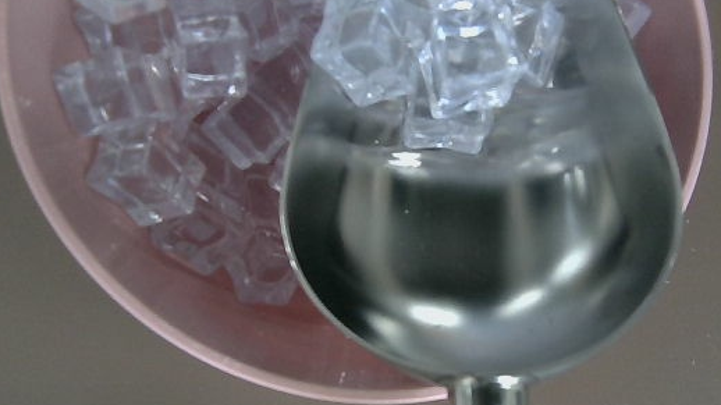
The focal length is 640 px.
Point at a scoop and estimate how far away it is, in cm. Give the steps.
Position in the image: (486, 269)
Edge pixels: (376, 354), (679, 208)
Span in the image = √((679 - 376)² + (354 - 208)²) = 336 px
True span ≈ 8.0 cm
Depth = focal length × true span / span in the image = 640 × 8.0 / 336 = 15.2 cm
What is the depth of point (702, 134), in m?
0.20
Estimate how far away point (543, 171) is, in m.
0.15
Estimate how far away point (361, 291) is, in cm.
14.8
